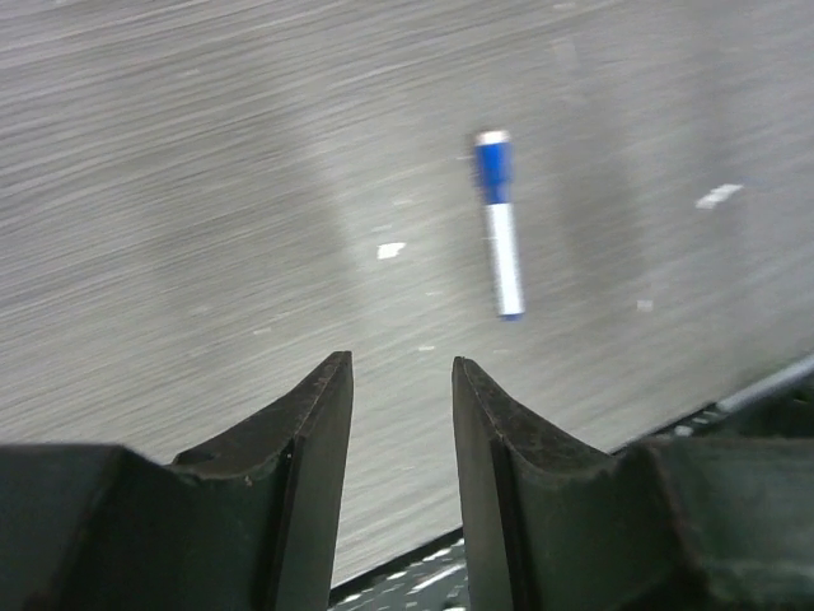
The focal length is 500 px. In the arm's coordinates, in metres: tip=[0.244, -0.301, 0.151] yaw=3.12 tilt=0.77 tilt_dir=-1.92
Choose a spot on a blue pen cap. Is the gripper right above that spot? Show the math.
Blue pen cap: at (492, 147)
Spot straight below the gripper: (328, 300)
Error right in the image ≈ 0.088 m
Error up in the image ≈ 0.085 m
Image right, in the arm's axes = (cos(yaw), sin(yaw)) = (cos(3.12), sin(3.12)) = (-1.000, 0.022)
Image up, in the arm's axes = (-sin(yaw), cos(yaw)) = (-0.022, -1.000)
Move = error right · image right + error up · image up = 0.088 · (-1.000, 0.022) + 0.085 · (-0.022, -1.000) = (-0.090, -0.083) m
Goal = tip + move = (0.244, -0.301) + (-0.090, -0.083) = (0.154, -0.384) m
Length of the move = √((-0.090)² + (-0.083)²) = 0.122 m
Lined up (within 0.02 m)? 0.122 ≥ 0.02, so no
